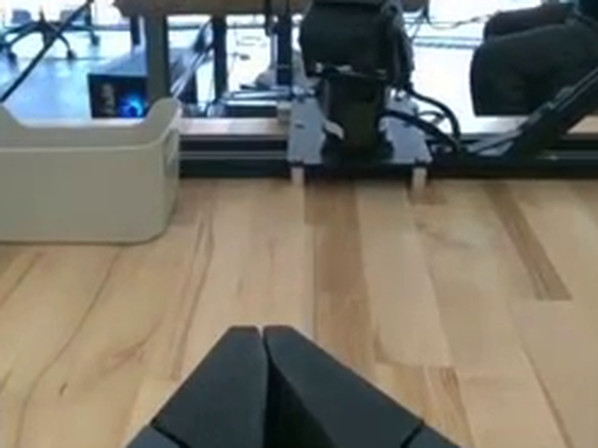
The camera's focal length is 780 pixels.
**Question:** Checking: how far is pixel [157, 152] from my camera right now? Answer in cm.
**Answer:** 57.9 centimetres.

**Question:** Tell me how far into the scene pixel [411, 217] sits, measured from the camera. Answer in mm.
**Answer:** 658 millimetres.

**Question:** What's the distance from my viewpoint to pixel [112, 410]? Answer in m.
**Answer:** 0.421 metres.

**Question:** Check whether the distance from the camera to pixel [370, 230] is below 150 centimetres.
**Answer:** Yes.

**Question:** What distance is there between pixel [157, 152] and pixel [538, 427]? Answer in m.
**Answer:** 0.320 metres.

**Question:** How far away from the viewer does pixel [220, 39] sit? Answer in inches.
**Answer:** 107.6 inches.

